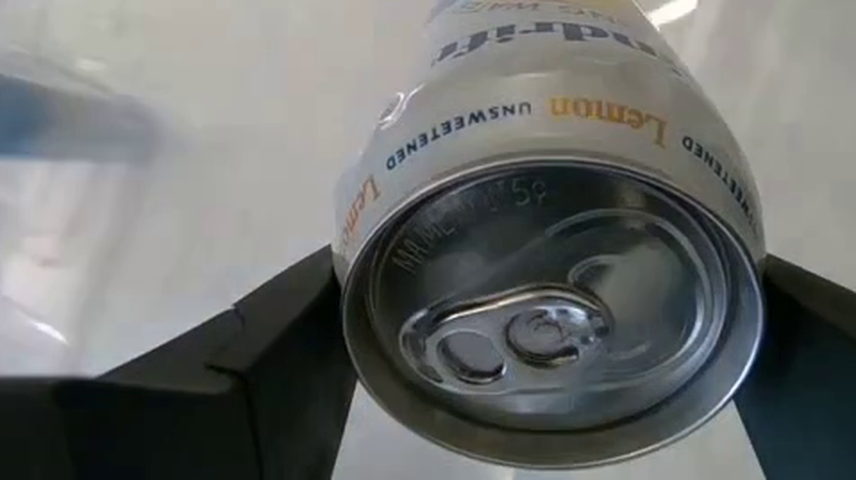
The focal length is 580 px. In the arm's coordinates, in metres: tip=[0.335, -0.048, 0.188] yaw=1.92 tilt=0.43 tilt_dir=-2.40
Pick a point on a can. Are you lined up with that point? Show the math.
Can: pixel (549, 247)
Going straight down, the gripper lands at: (545, 265)
Error right in the picture ≈ 0.003 m
Error up in the picture ≈ 0.006 m
Picture right, in the arm's axes = (cos(yaw), sin(yaw)) = (cos(1.92), sin(1.92)) = (-0.342, 0.940)
Picture up, in the arm's axes = (-sin(yaw), cos(yaw)) = (-0.940, -0.342)
Move = error right * picture right + error up * picture up = 0.003 * (-0.342, 0.940) + 0.006 * (-0.940, -0.342) = (-0.007, 0.001) m
New position = tip + move = (0.335, -0.048) + (-0.007, 0.001) = (0.328, -0.047) m
Length of the move = sqrt((-0.007)^2 + 0.001^2) = 0.007 m
Lined up (within 0.02 m)? 0.007 < 0.02, so yes
